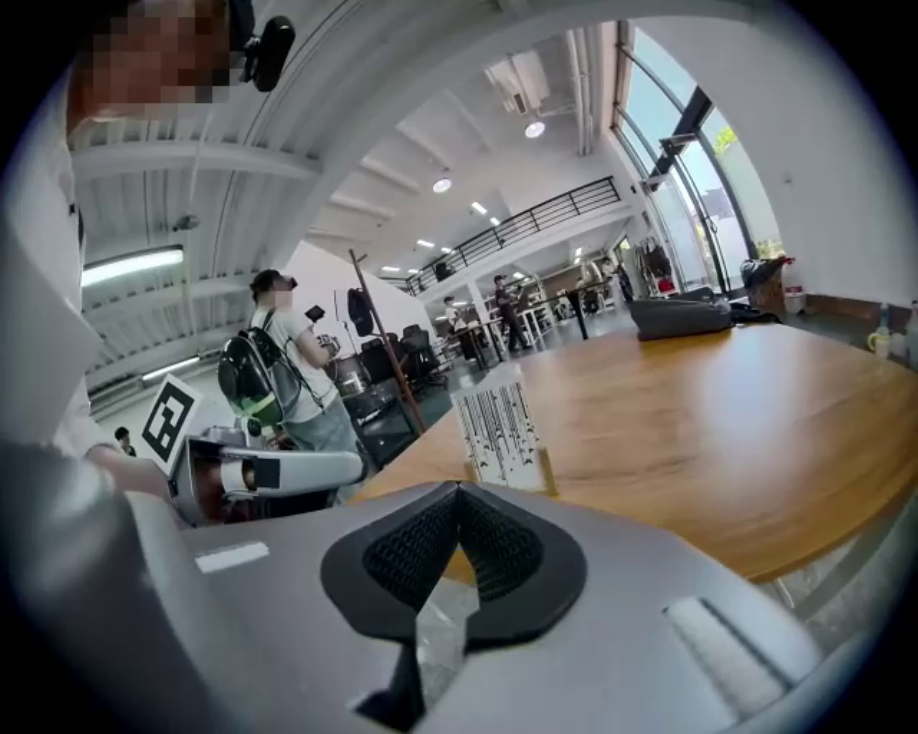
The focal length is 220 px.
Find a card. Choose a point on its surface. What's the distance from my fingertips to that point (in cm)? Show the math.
Where the fingertips would meet: pixel (445, 472), depth ≈ 10.7 cm
Card: pixel (499, 422), depth ≈ 25.0 cm
Forward = object depth - fingertip depth = 25.0 - 10.7 = 14.3 cm
Right of the fingertips ≈ 5.5 cm
Down from the fingertips ≈ 0.8 cm
Total distance = √(forward² + right² + down²) = √(14.3² + 5.5² + 0.8²) = 15.3 cm
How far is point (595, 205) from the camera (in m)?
4.371
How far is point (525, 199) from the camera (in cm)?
492.9
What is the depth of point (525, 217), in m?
5.215
